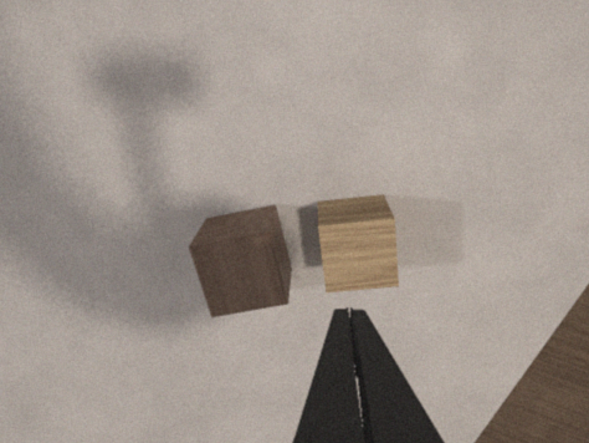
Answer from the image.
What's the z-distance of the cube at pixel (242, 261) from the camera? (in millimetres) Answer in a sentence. Its depth is about 247 millimeters.
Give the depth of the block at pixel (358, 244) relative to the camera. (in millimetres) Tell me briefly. 245 millimeters, roughly.
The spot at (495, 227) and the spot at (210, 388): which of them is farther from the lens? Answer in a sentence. That would be the spot at (210, 388).
